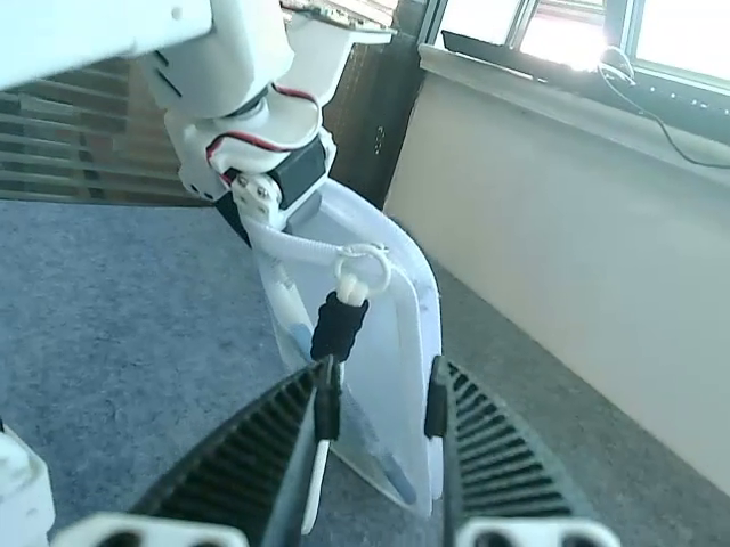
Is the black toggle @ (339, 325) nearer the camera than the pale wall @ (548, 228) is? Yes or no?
Yes.
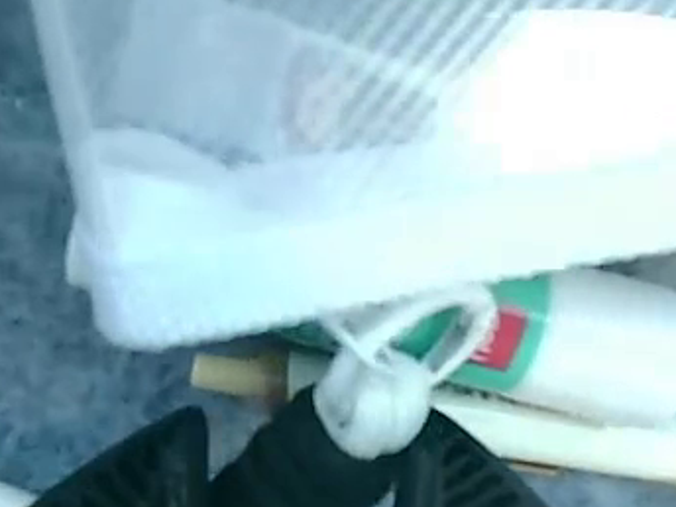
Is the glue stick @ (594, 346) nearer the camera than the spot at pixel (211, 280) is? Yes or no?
No.
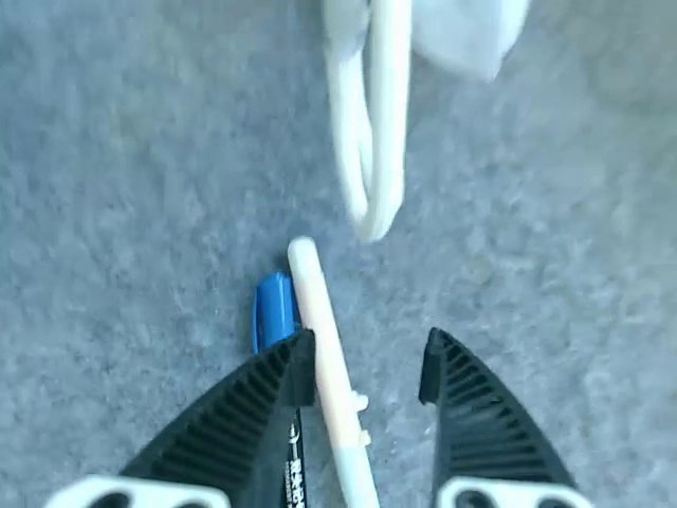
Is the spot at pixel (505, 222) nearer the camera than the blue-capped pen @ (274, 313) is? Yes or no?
No.
